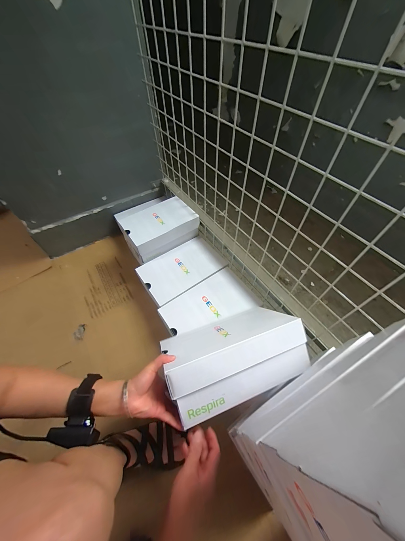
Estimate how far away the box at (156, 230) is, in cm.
80.2
